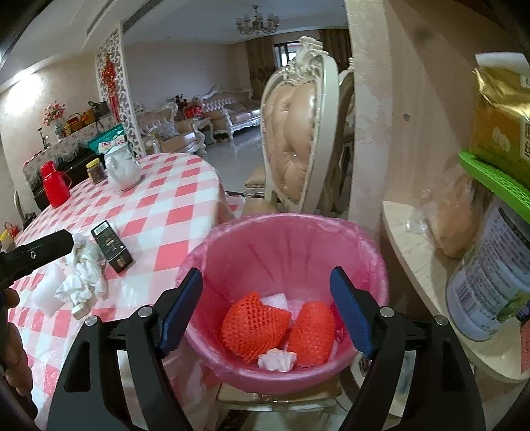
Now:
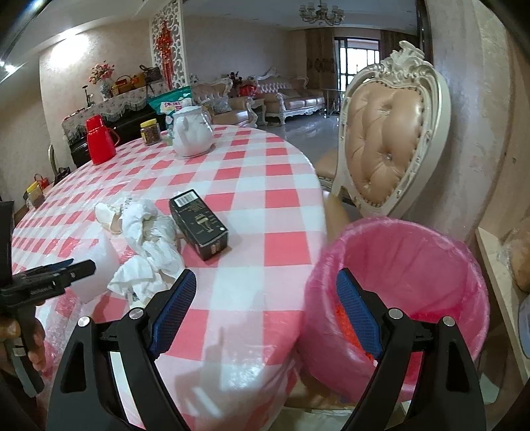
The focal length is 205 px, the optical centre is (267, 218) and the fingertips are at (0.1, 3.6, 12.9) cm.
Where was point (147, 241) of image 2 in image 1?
[79, 263]
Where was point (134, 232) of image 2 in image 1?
[70, 258]
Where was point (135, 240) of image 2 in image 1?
[71, 263]
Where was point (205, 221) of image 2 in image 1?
[112, 243]
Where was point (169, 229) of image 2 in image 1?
[94, 253]
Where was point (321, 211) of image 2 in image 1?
[207, 220]
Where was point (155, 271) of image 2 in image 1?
[84, 283]
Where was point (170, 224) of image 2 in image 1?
[94, 249]
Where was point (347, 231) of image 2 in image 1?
[213, 234]
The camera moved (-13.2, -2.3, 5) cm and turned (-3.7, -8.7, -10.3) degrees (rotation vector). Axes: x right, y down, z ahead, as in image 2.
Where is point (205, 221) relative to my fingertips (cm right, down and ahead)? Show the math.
Same point in image 1: (112, 243)
Lens distortion: too large to triangulate
Estimated depth: about 23.6 cm
Right of the camera: about -7.3 cm
Down from the camera: about 0.4 cm
Offset = (right, down, depth) - fingertips = (-7.3, 0.4, 23.6) - (0.1, 3.6, 12.9) = (-7.4, -3.2, 10.7) cm
Between the fingers? no
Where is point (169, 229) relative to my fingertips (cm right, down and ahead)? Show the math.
Same point in image 1: (94, 253)
Lens distortion: too large to triangulate
Estimated depth: about 24.3 cm
Right of the camera: about -12.6 cm
Down from the camera: about 1.5 cm
Offset = (right, down, depth) - fingertips = (-12.6, 1.5, 24.3) - (0.1, 3.6, 12.9) = (-12.7, -2.1, 11.4) cm
Between the fingers? no
